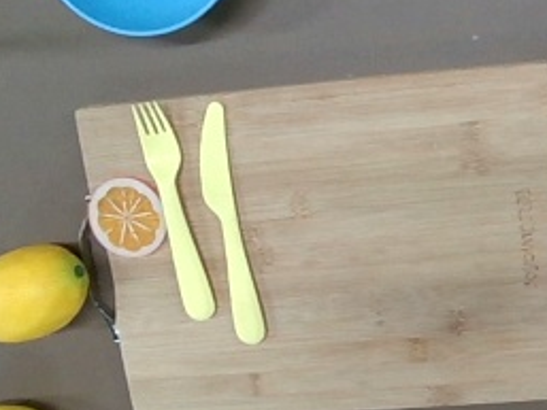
Point (x=347, y=340) has a depth from the camera of sixty centimetres.
The actual distance between the cutting board at pixel (x=341, y=236) and point (x=47, y=139) is close to twenty-two centimetres.
Point (x=347, y=340) lies at a distance from point (x=330, y=141) of about fifteen centimetres.
The distance separating point (x=118, y=120) and point (x=54, y=183) is roughly eight centimetres.
In this image, the depth of point (x=330, y=141) is roughly fifty-seven centimetres.
Between point (x=113, y=158) and point (x=343, y=47), the distance is eighteen centimetres.
From where the picture was taken, point (x=118, y=120) is about sixty centimetres away.
